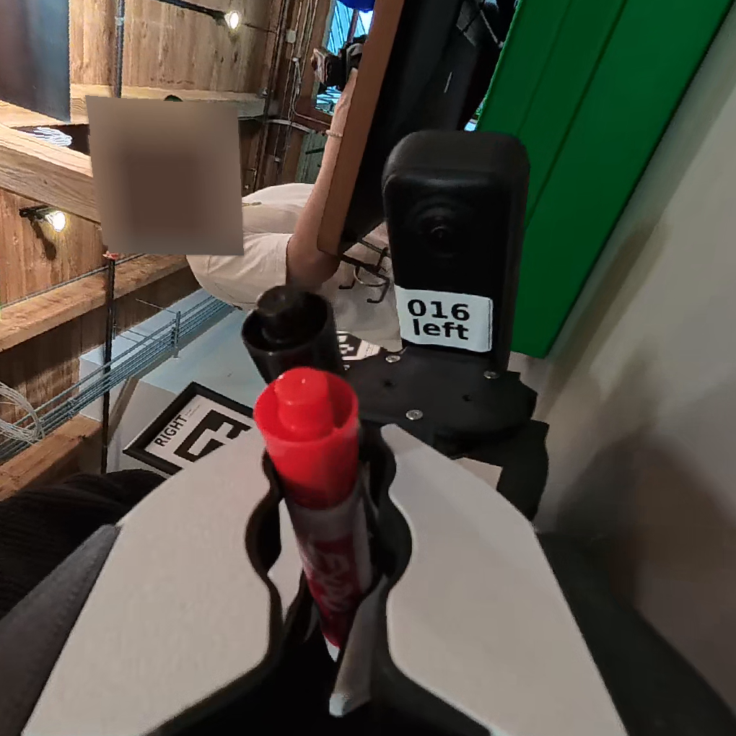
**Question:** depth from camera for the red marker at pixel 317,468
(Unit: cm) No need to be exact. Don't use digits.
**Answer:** Ten centimetres

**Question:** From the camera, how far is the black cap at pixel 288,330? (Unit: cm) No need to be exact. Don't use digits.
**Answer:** Thirteen centimetres

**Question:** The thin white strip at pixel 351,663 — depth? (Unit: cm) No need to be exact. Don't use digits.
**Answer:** Thirteen centimetres

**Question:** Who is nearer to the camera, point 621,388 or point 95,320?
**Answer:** Point 621,388

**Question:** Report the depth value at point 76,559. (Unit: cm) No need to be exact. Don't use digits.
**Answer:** Eight centimetres

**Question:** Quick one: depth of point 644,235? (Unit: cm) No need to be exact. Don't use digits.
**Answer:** Thirty-two centimetres

